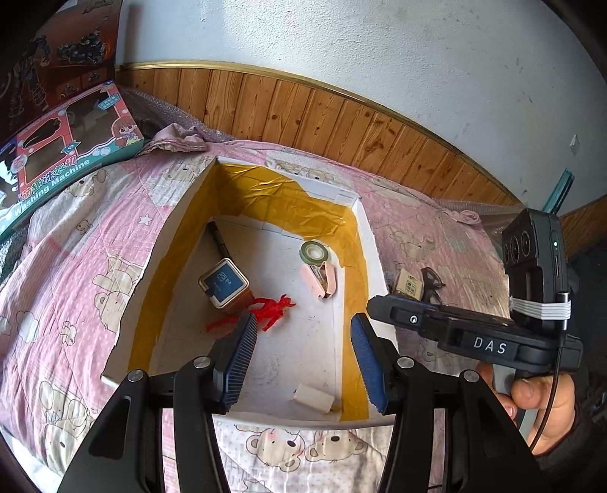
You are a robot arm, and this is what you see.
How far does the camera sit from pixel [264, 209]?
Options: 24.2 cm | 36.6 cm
36.6 cm
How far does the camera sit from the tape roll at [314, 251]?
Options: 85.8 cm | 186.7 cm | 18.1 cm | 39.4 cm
39.4 cm
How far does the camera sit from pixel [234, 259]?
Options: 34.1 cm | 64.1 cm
34.1 cm
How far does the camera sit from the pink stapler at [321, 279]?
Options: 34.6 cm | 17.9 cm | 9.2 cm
34.6 cm
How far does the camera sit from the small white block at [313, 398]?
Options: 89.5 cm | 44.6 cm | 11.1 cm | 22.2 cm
22.2 cm
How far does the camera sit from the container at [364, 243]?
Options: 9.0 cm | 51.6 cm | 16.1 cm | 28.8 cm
28.8 cm
